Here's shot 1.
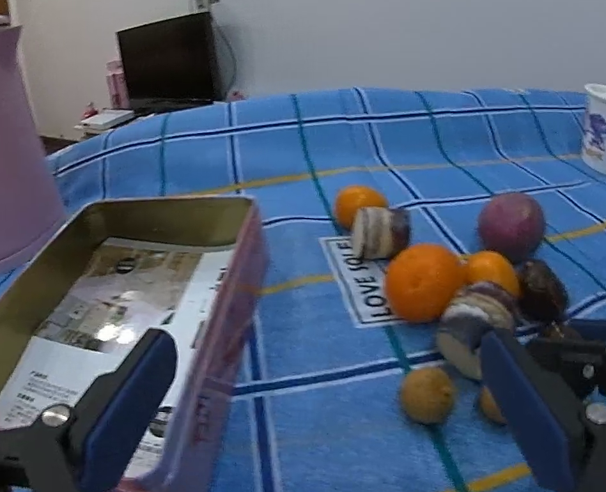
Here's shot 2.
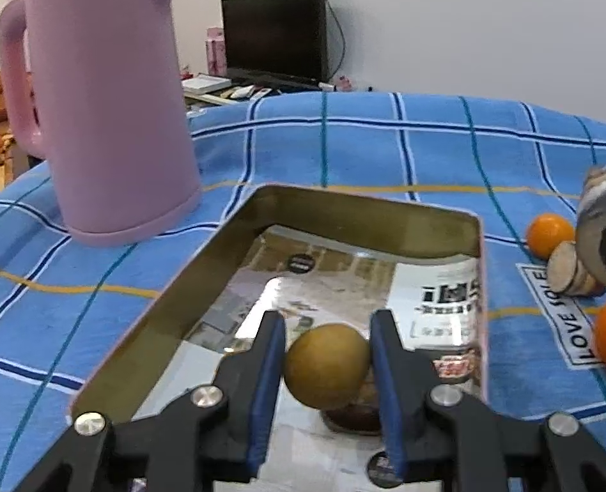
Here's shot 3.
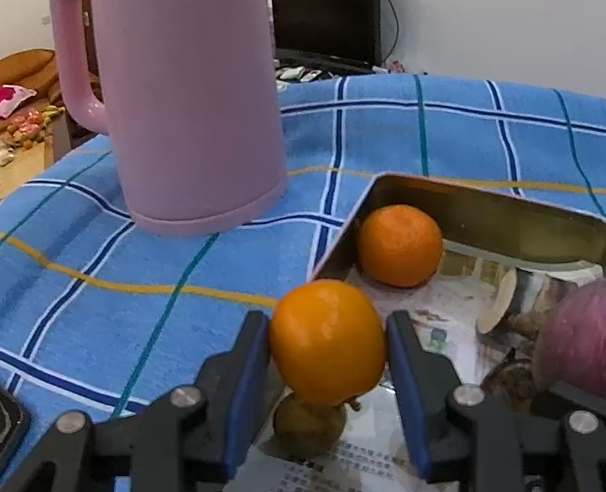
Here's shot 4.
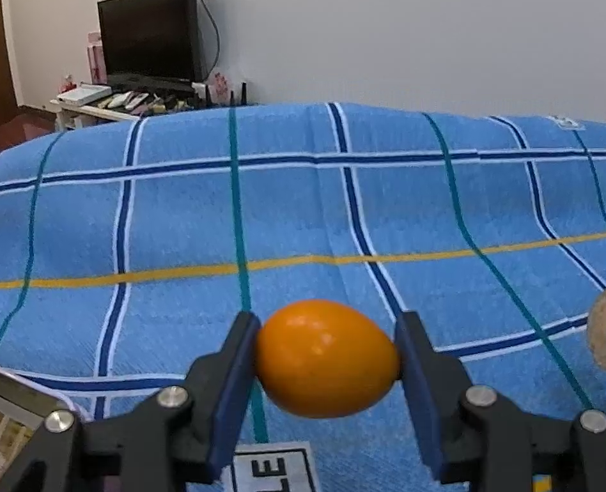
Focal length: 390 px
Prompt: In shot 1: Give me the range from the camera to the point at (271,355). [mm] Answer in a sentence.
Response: Measured from the camera, the point at (271,355) is 209 mm away.

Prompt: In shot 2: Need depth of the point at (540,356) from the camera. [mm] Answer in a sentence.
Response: From where the picture was taken, the point at (540,356) is about 184 mm away.

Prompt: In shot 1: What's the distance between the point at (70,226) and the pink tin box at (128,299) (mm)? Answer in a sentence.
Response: The distance separating the point at (70,226) and the pink tin box at (128,299) is roughly 73 mm.

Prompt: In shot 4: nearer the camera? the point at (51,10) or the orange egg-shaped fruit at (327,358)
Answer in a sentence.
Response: Checking the point at (51,10) against the orange egg-shaped fruit at (327,358), the one with less depth is the orange egg-shaped fruit at (327,358).

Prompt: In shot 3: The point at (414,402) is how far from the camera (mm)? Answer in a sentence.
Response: Judging by eye, the point at (414,402) is 79 mm from the camera.

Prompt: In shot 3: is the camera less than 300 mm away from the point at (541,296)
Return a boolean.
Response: True

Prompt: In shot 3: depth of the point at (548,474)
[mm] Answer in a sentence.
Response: From where the picture was taken, the point at (548,474) is about 61 mm away.

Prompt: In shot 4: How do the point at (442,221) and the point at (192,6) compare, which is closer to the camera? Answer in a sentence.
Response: Of the point at (442,221) and the point at (192,6), the shallower in depth is the point at (442,221).

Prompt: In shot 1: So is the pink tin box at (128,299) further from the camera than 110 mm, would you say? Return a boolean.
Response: True

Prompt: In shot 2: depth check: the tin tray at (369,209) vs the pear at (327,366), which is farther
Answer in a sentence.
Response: Looking at the tin tray at (369,209) and the pear at (327,366), the one further back is the tin tray.

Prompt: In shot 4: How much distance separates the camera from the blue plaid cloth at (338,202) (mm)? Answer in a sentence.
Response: The depth at the blue plaid cloth at (338,202) is 261 mm.

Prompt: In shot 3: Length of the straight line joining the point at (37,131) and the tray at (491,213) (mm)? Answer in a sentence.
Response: distance from the point at (37,131) to the tray at (491,213) is roughly 1983 mm

